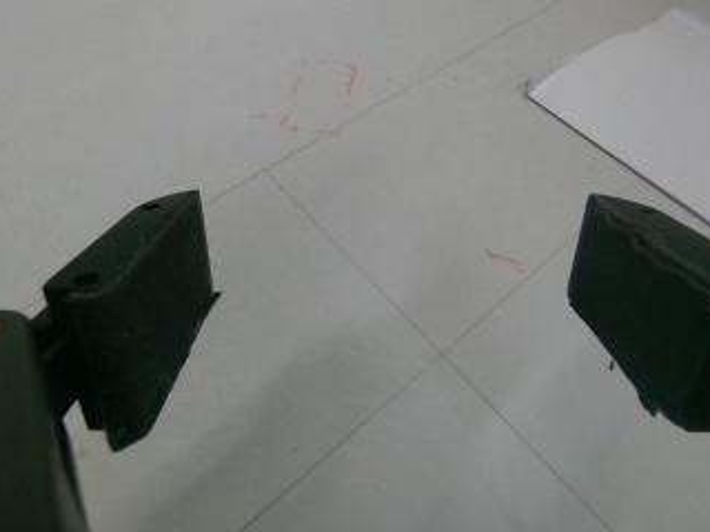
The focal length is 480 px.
distance camera to point (x=376, y=233): 16.8 cm
camera depth of point (x=615, y=189): 18.1 cm
more distant of point (x=338, y=318) / point (x=675, y=269): Point (x=338, y=318)
point (x=325, y=353) camera depth: 14.6 cm
range offset point (x=584, y=196) behind point (x=404, y=393): 3.9 cm
point (x=404, y=393) ↔ point (x=615, y=189) distance: 11.5 cm
